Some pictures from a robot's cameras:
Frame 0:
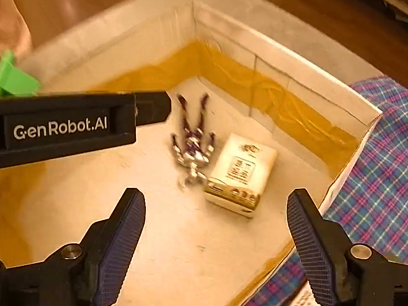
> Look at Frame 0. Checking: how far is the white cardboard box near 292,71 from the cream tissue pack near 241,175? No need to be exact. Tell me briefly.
About 11 cm apart.
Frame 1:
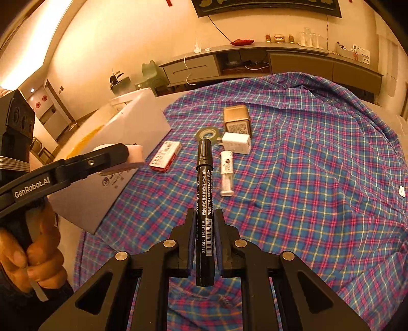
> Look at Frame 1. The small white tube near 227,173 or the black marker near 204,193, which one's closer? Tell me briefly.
Pretty sure it's the black marker.
